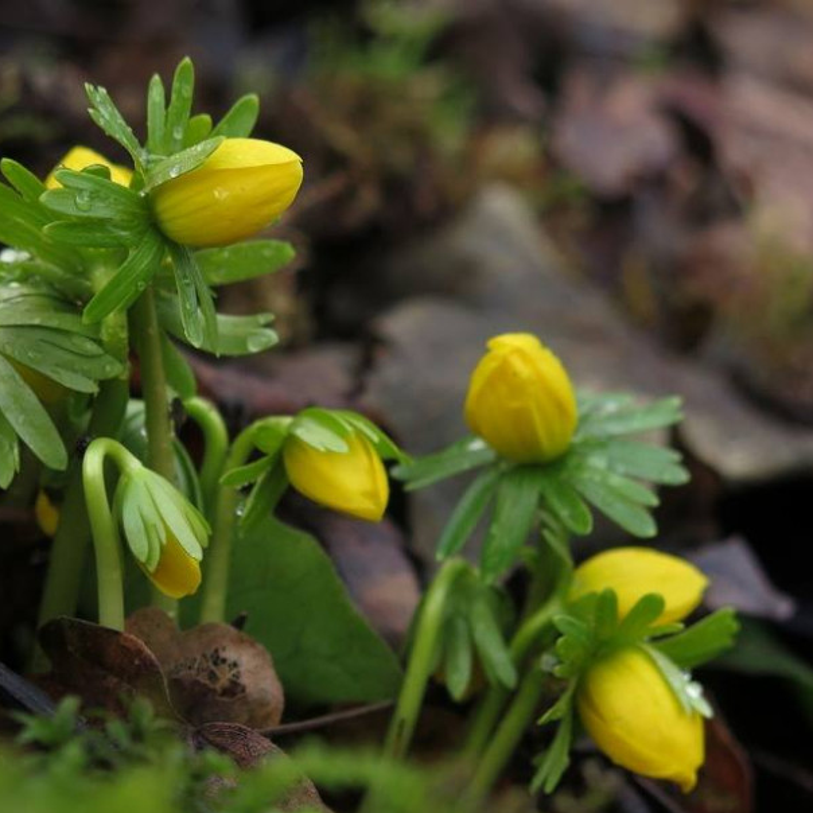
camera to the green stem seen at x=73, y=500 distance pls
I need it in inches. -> 10.2 in or so.
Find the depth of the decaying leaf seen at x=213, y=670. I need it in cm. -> I'd estimate 25.8 cm.
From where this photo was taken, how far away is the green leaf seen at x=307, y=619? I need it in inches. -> 11.2 in from the camera.
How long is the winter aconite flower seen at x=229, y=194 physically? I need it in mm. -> I make the winter aconite flower seen at x=229, y=194 about 18 mm.
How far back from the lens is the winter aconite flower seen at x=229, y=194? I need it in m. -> It's 0.239 m away.
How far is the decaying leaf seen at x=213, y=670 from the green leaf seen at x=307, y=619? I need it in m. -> Close to 0.028 m.
